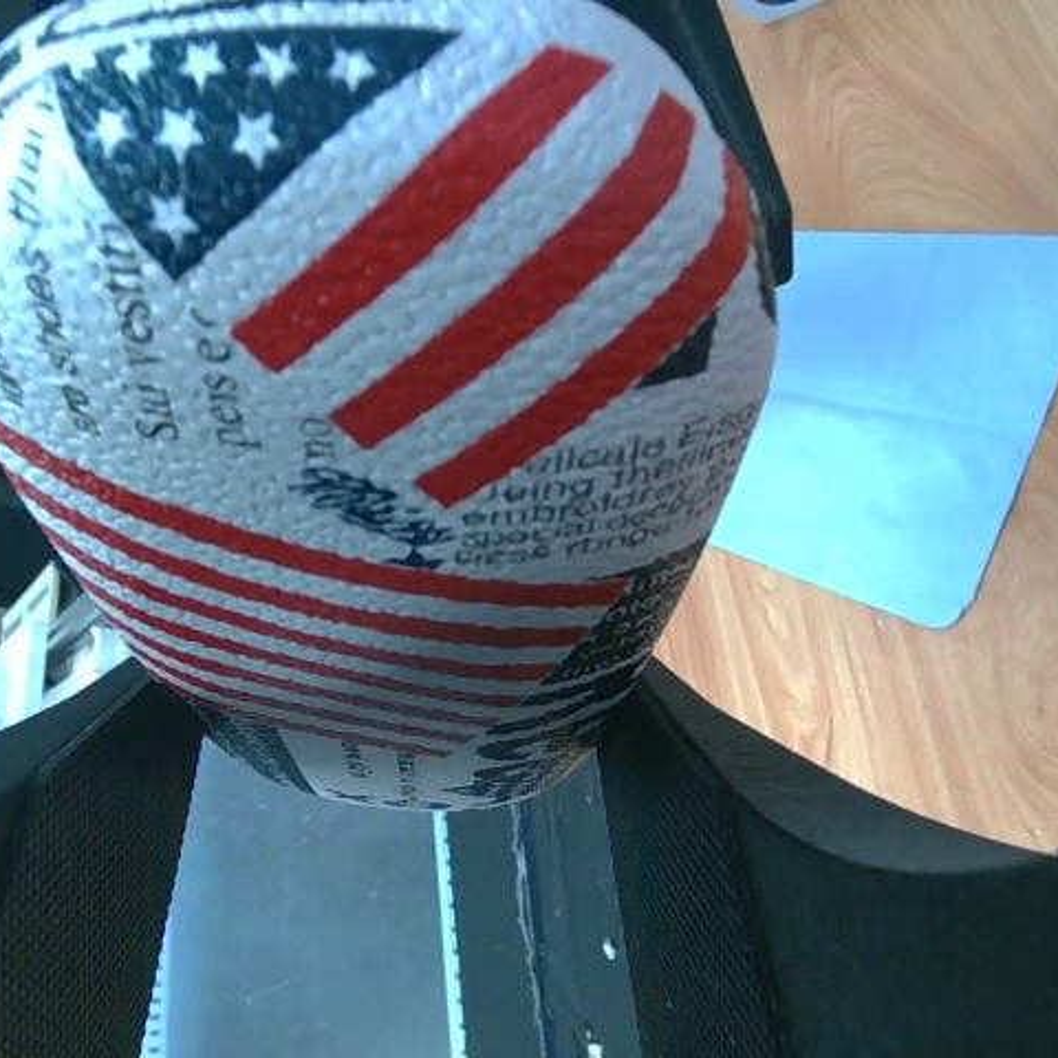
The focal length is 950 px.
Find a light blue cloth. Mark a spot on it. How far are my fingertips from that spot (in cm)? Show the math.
Where the fingertips would meet: at (401, 648), depth: about 14.9 cm
Light blue cloth: at (931, 320), depth: about 33.8 cm
Ahead = object depth - fingertip depth = 33.8 - 14.9 = 18.9 cm
Right of the fingertips: about 18.3 cm
Down from the fingertips: about -9.2 cm
Straight-line distance = sqrt(ahead^2 + right^2 + down^2) = sqrt(18.9^2 + 18.3^2 + (-9.2)^2) = 27.9 cm
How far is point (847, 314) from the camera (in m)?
0.366
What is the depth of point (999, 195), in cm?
32.7
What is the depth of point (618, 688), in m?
0.105
